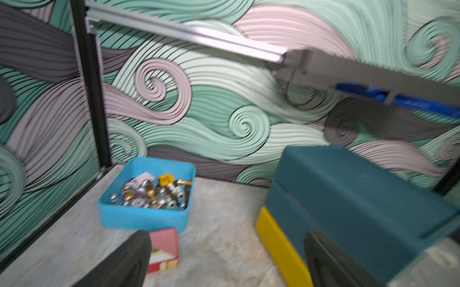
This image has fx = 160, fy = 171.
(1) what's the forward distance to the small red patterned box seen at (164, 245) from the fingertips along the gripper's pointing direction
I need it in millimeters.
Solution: Roughly 139 mm ahead of the tips.
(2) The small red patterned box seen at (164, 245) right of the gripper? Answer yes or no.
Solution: No
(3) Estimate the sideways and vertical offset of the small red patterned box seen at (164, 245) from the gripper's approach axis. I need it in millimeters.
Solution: You'd move 127 mm left and 227 mm down.
